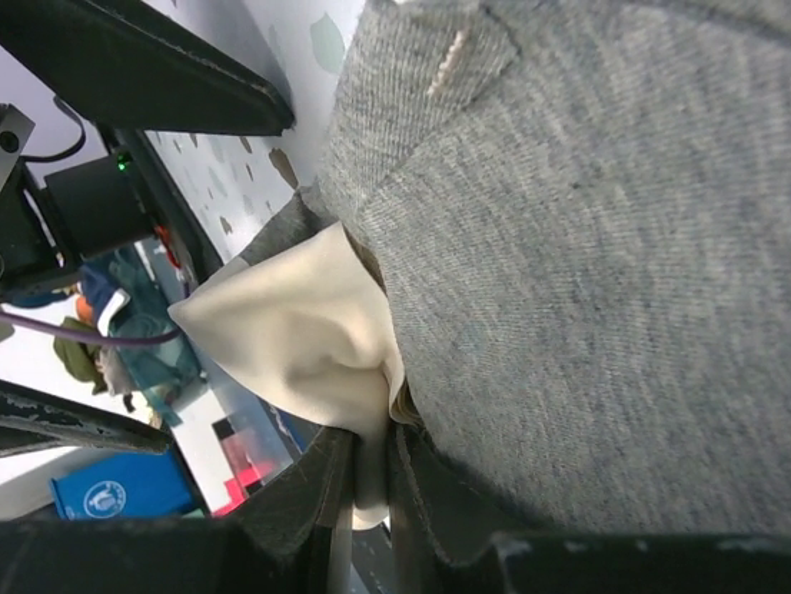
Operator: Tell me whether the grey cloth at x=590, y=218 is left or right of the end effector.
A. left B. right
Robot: B.
